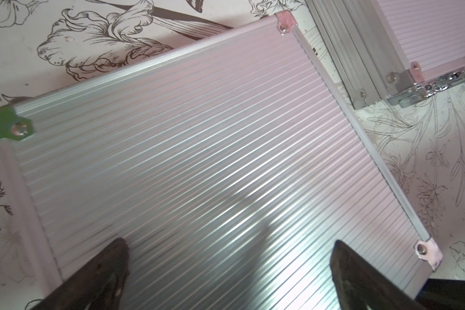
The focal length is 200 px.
What lateral correction lines the TCP up with the case @ (x=207, y=153)?
left 1.3cm

Based on the wrist camera, what up or down move of the end effector aligns it with the case @ (x=207, y=153)?
up 2.5cm

how far till the fingertips are even with the case @ (x=207, y=153)
about 4.1cm

